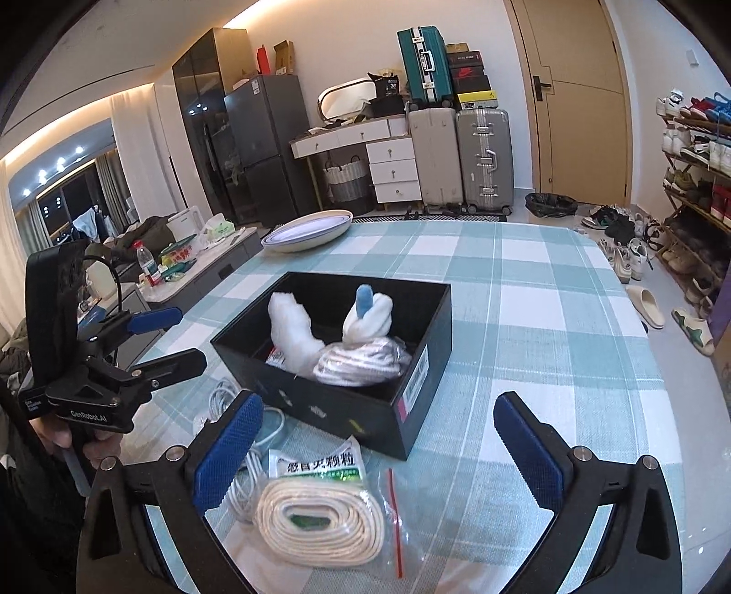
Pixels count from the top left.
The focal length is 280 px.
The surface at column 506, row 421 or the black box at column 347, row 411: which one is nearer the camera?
Looking at the surface at column 506, row 421 and the black box at column 347, row 411, what sits nearer the lens is the surface at column 506, row 421.

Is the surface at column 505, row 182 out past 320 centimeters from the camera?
No

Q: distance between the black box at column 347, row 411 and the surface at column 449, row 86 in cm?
The distance of the black box at column 347, row 411 from the surface at column 449, row 86 is about 200.6 centimeters.

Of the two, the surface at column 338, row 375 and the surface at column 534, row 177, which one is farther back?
As for the surface at column 338, row 375 and the surface at column 534, row 177, the farther away is the surface at column 534, row 177.

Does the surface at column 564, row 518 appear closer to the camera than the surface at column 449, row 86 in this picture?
Yes

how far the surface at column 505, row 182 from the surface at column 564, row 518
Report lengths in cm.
distance from the surface at column 505, row 182 to the surface at column 564, row 518 is roughly 194.3 centimeters

